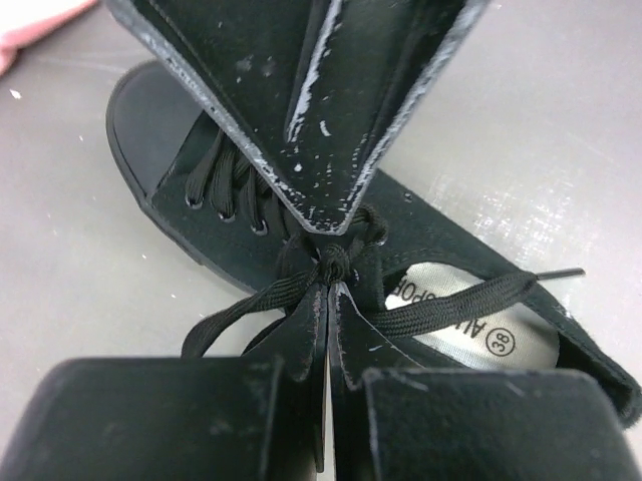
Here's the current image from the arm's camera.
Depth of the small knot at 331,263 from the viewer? 14 centimeters, roughly.
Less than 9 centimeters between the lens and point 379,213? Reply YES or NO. NO
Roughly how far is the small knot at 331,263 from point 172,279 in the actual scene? My estimate is 11 centimeters.
